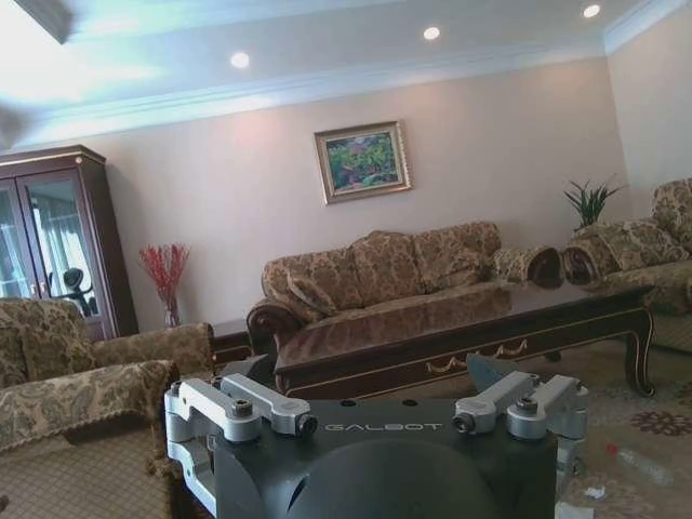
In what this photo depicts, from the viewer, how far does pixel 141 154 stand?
356.9 centimetres

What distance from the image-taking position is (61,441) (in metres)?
1.287

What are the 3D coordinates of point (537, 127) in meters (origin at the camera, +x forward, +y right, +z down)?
(3.982, 1.784, -1.305)

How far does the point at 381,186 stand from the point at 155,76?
6.571 ft

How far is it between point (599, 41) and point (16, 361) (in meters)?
5.088

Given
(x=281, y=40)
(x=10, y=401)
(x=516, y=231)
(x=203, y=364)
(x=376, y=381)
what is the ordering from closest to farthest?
(x=10, y=401) → (x=376, y=381) → (x=203, y=364) → (x=281, y=40) → (x=516, y=231)

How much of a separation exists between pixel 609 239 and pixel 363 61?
7.896ft

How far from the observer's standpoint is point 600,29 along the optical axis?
395.4 centimetres

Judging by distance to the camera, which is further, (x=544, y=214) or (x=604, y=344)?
(x=544, y=214)

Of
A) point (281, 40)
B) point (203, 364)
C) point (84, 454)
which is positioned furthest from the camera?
point (281, 40)

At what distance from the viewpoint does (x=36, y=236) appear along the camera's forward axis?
3093mm

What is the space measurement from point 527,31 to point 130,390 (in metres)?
4.090

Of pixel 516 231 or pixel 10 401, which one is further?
pixel 516 231

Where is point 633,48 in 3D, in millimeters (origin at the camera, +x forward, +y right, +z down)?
(3783, 2553, -1951)

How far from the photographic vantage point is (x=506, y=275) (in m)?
3.258

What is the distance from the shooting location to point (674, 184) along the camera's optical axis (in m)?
2.741

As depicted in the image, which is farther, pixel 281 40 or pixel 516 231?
pixel 516 231

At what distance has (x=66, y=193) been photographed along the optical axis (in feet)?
10.309

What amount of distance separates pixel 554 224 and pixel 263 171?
2.716 meters

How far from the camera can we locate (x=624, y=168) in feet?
13.396

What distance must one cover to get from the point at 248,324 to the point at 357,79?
238.2cm

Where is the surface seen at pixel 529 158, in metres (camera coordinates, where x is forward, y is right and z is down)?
(3.966, 1.694, -1.004)

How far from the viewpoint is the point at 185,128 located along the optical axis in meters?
3.613
